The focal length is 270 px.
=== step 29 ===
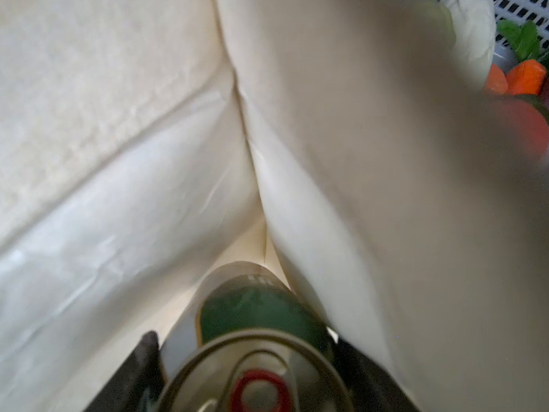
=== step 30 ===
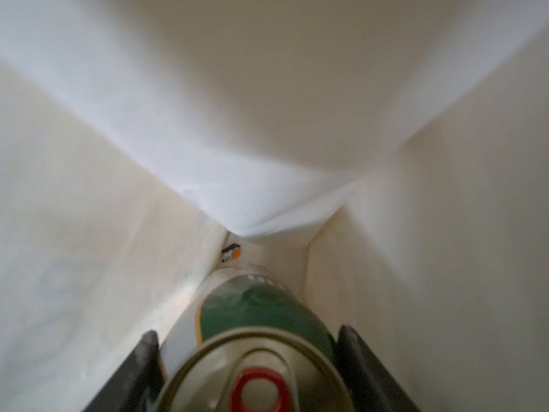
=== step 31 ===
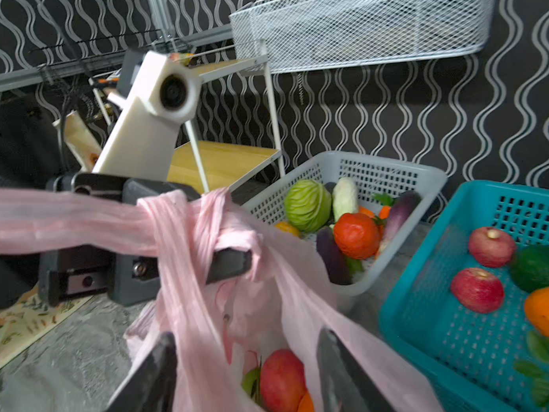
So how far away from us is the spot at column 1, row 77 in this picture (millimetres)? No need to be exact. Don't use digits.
Four hundred eighty-one millimetres
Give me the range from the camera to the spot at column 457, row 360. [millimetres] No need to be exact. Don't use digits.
Three hundred fifty-three millimetres
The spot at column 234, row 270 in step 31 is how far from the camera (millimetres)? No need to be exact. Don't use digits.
One hundred twenty millimetres
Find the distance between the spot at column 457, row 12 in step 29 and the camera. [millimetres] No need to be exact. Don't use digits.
Two hundred seventy-eight millimetres
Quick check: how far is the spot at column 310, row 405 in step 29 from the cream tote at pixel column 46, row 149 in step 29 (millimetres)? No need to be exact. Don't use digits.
Eighty-three millimetres
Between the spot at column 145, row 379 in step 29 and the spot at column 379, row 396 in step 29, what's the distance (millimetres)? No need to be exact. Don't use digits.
Sixty-three millimetres
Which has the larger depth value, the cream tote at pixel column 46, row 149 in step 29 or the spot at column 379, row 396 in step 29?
The spot at column 379, row 396 in step 29
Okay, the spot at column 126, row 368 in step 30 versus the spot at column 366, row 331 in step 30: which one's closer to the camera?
The spot at column 126, row 368 in step 30
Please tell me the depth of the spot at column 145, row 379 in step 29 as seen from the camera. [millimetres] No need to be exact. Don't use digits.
Seventy-five millimetres
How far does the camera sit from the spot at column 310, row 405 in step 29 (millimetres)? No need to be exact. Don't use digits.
Seventy-one millimetres
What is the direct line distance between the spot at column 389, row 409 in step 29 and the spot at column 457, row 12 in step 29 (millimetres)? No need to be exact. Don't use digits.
Three hundred forty-five millimetres
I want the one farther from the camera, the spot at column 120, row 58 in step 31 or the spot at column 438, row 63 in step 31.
The spot at column 120, row 58 in step 31
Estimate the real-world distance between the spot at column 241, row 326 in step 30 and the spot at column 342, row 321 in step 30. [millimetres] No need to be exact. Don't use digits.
One hundred twenty-nine millimetres
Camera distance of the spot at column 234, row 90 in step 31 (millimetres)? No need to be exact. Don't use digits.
Seven hundred fifty-six millimetres
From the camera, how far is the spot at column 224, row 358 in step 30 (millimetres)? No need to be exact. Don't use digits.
Sixty-seven millimetres
